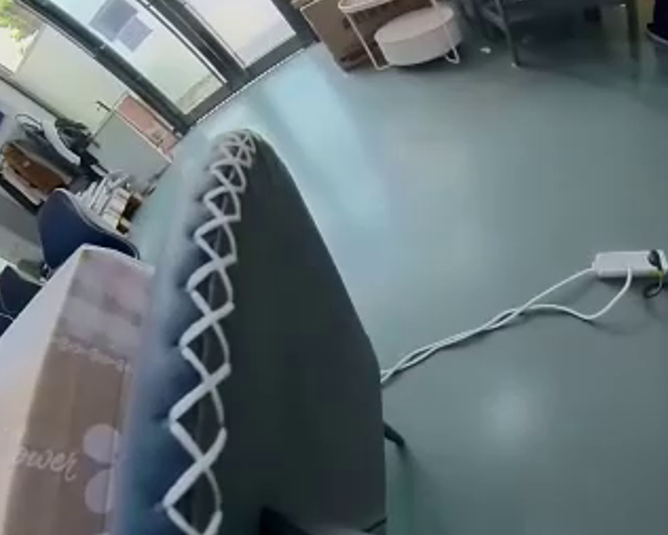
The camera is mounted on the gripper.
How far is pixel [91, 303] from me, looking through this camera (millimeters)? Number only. 415
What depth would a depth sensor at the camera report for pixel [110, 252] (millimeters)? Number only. 471
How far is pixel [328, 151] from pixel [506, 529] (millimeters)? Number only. 1701
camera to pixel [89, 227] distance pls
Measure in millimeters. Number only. 969
